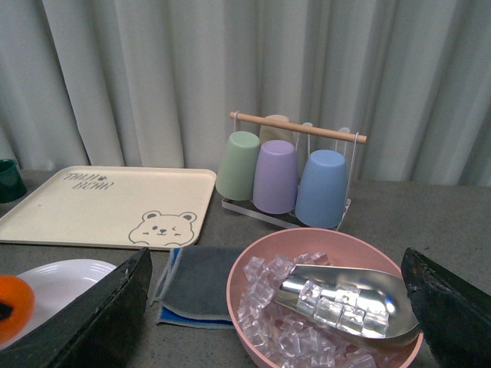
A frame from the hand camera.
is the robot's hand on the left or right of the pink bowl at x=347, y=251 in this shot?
left
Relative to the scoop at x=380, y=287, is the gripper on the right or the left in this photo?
left
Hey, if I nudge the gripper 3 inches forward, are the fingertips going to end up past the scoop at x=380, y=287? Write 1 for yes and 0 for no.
0
